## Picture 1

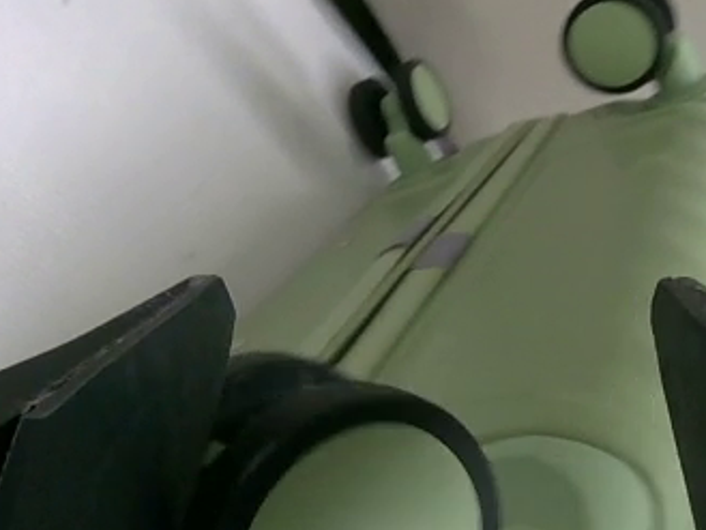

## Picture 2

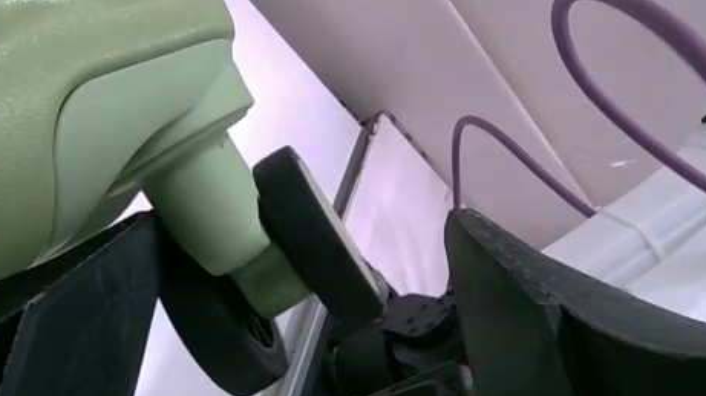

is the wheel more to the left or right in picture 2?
left
